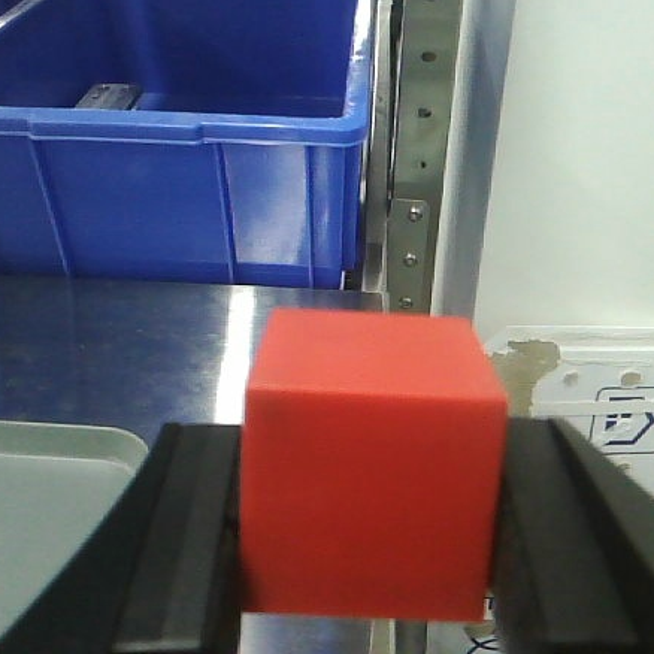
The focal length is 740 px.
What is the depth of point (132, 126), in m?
0.50
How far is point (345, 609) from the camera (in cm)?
9.8
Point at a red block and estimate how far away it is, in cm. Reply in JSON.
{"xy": [374, 429], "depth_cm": 9.2}
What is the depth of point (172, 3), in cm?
89.8
